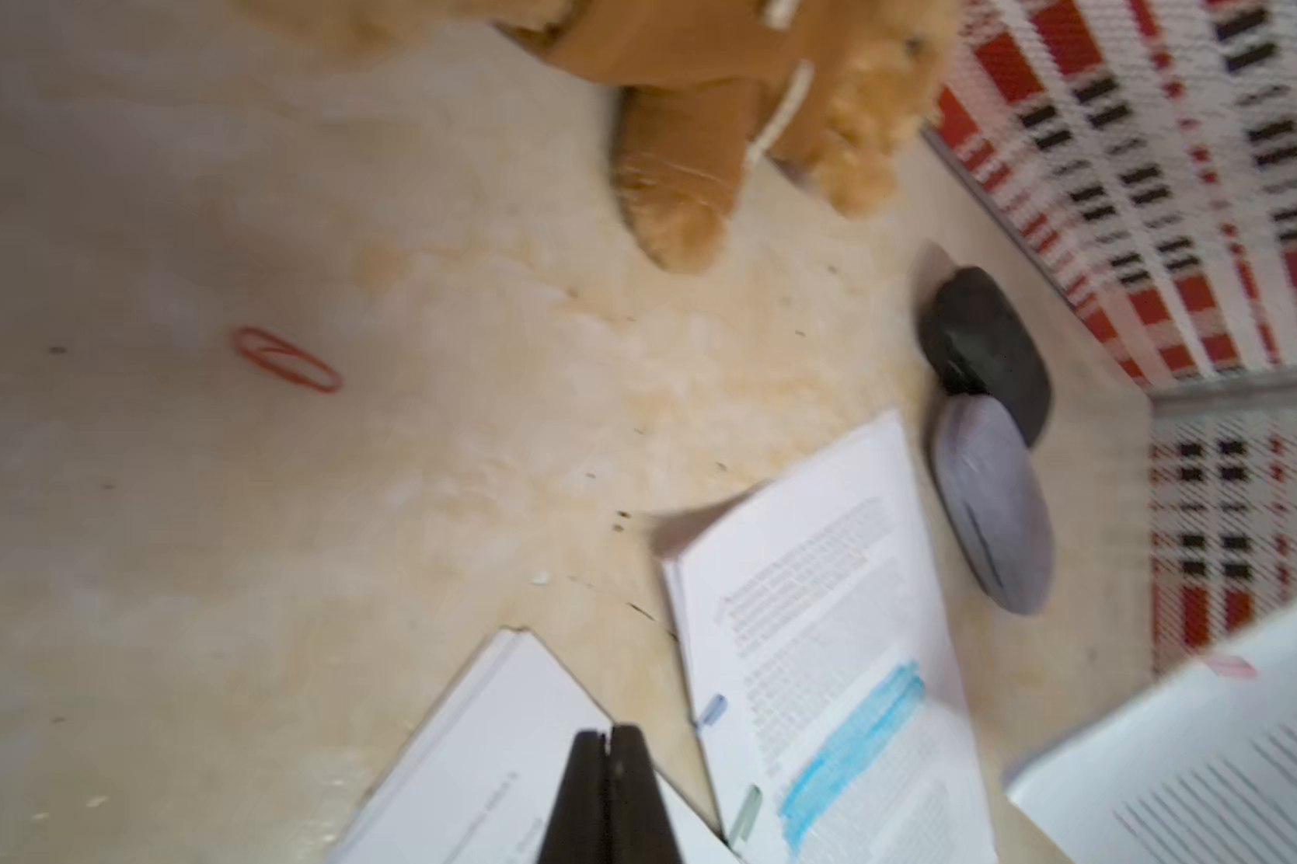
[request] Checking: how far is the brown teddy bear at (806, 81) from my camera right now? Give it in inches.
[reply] 7.9 inches
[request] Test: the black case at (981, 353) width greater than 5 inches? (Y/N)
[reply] N
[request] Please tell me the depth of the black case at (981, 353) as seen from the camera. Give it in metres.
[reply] 0.336 metres
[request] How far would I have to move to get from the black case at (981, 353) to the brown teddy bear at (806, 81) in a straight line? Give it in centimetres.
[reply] 22.5 centimetres
